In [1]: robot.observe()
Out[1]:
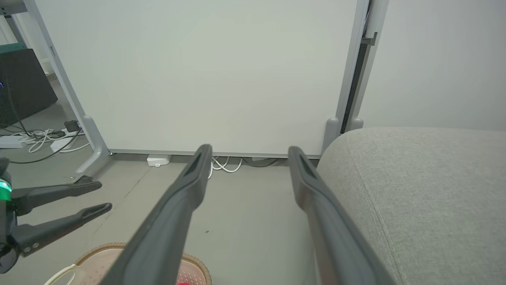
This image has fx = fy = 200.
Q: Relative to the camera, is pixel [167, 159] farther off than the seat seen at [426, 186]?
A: yes
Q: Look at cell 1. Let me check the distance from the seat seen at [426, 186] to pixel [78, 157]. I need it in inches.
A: 50.9
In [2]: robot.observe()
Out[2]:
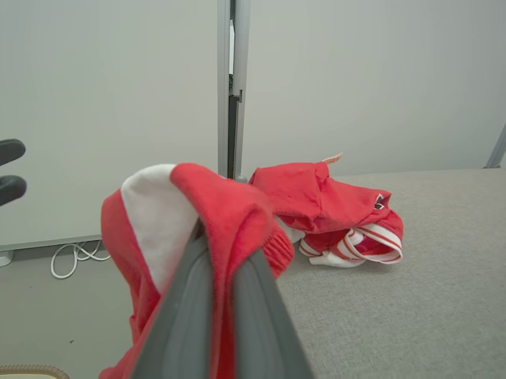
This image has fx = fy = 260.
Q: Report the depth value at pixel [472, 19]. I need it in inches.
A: 30.9
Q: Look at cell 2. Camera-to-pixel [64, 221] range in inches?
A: 27.9
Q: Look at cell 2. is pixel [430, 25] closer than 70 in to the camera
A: yes
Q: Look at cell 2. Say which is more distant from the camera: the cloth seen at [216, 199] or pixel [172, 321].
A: cloth seen at [216, 199]
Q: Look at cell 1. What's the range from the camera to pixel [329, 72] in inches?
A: 22.9
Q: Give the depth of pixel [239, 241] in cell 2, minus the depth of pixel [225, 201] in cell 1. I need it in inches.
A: -24.2
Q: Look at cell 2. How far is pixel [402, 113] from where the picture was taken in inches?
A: 34.5
